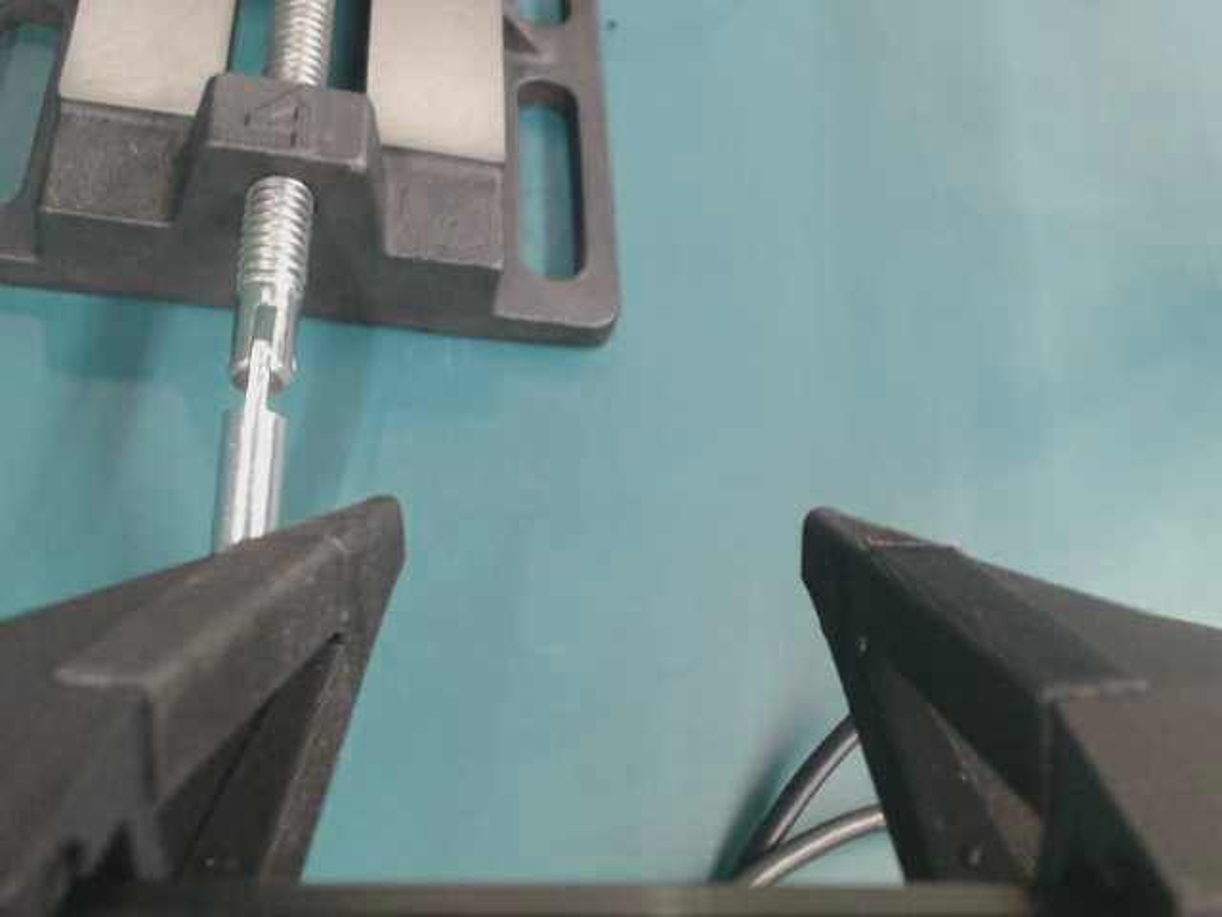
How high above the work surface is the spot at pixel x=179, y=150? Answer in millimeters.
Its height is 31 millimeters.
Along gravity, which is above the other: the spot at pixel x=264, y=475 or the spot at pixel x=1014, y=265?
It's the spot at pixel x=264, y=475.
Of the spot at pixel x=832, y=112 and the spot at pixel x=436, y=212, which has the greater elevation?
The spot at pixel x=436, y=212 is higher.
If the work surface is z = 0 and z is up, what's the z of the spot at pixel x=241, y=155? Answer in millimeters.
It's 52 millimeters up.
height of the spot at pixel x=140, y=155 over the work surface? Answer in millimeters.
Its height is 30 millimeters.
